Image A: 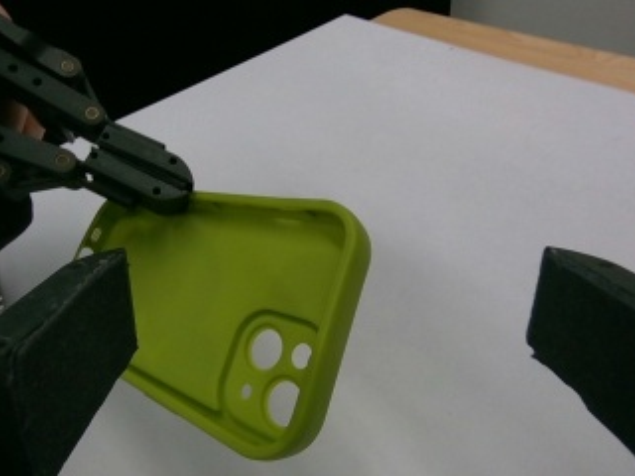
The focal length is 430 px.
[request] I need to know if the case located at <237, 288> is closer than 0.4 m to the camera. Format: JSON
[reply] {"value": true}
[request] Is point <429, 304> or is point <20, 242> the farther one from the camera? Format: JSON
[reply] {"value": "point <20, 242>"}
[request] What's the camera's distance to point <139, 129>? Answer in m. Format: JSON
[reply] {"value_m": 0.472}
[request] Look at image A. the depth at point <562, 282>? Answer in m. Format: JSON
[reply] {"value_m": 0.090}
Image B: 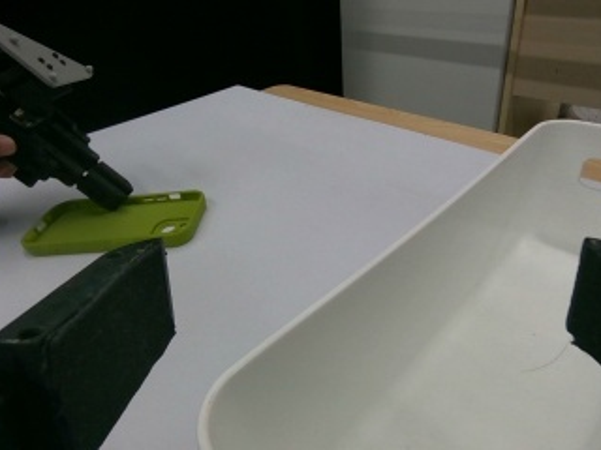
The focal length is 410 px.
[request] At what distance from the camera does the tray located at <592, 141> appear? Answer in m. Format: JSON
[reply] {"value_m": 0.242}
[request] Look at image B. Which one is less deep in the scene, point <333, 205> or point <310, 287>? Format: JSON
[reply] {"value": "point <310, 287>"}
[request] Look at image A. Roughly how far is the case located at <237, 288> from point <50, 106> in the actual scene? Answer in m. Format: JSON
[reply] {"value_m": 0.104}
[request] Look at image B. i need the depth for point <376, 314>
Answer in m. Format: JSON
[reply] {"value_m": 0.176}
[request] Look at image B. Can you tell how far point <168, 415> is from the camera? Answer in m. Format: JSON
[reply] {"value_m": 0.223}
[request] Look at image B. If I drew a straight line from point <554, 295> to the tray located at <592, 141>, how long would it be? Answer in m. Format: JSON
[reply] {"value_m": 0.101}
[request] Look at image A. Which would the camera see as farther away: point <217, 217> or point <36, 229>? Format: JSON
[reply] {"value": "point <36, 229>"}
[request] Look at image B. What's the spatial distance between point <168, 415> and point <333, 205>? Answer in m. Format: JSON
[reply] {"value_m": 0.220}
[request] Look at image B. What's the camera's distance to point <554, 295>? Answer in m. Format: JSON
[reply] {"value_m": 0.252}
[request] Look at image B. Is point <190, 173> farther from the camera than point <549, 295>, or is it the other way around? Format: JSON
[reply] {"value": "point <190, 173>"}
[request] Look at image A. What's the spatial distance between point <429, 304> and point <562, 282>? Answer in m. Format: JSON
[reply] {"value_m": 0.167}
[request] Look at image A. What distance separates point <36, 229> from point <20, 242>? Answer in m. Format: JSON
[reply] {"value_m": 0.018}
